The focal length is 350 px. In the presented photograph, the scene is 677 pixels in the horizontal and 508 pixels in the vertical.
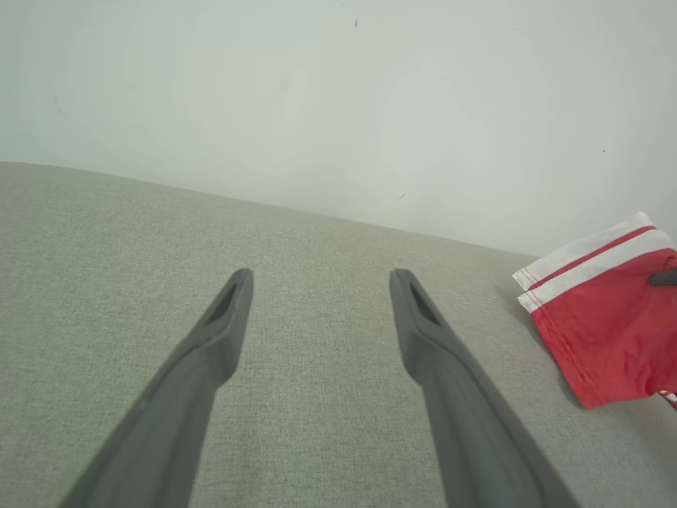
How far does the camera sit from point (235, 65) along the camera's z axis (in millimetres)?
471

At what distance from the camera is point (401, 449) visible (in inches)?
8.57

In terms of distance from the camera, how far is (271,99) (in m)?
0.507

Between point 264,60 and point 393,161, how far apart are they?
10.56 inches

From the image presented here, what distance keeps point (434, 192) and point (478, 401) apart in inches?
24.99

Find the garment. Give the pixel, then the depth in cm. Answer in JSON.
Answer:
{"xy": [627, 332], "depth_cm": 31.2}

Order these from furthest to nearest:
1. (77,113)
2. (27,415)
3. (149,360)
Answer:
(77,113)
(149,360)
(27,415)

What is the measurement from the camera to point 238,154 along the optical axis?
0.544 meters

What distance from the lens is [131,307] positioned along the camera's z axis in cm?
23.1

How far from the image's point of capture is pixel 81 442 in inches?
6.36

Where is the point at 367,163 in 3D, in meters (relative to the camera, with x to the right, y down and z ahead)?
(0.049, -0.159, 0.599)

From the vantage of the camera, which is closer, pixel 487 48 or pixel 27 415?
pixel 27 415

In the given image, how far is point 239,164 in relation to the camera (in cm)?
55.4

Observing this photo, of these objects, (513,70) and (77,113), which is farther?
(513,70)

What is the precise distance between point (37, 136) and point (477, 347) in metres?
0.648

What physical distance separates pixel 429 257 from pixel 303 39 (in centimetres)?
35.2

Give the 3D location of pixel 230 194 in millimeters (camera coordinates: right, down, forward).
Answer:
(-187, -104, 580)

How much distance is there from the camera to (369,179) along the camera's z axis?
0.618 metres
